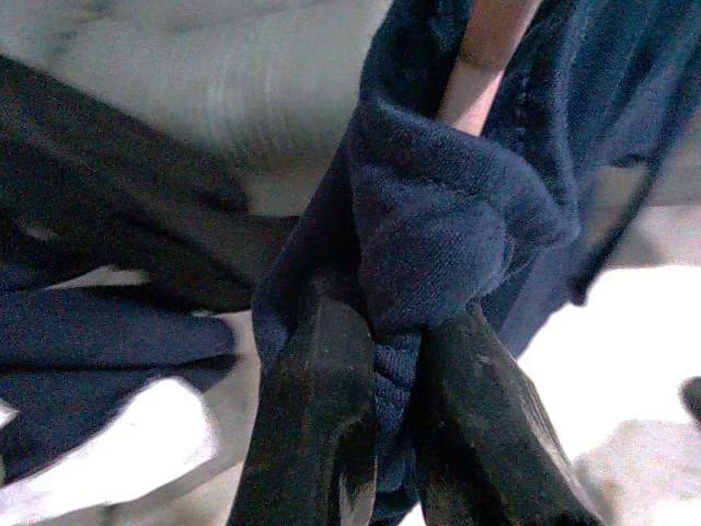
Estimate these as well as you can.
When point (634,422) and point (367,137) are compared by camera distance, the farther is point (634,422).
The estimated depth of point (427,272) from the camera is 2.5 in.
Weighing point (454,209) against point (662,415) for camera distance, the nearer is point (454,209).
From where the picture was taken, point (636,404) is about 24.6 in away.
Straight-line distance, point (367,137) to point (662,415): 28.4 in.
